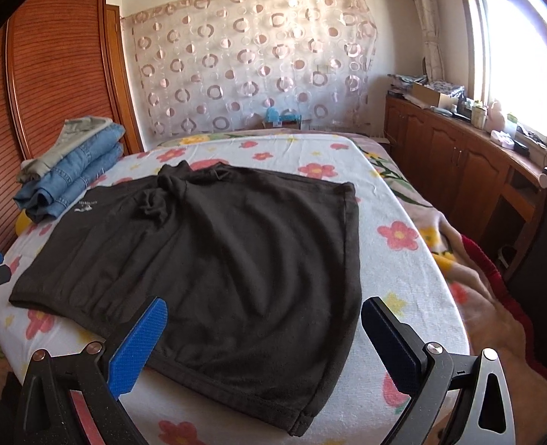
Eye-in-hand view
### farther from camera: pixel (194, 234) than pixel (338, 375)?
yes

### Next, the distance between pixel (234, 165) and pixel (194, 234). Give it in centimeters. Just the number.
15.8

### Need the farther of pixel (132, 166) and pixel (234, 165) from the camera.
pixel (132, 166)

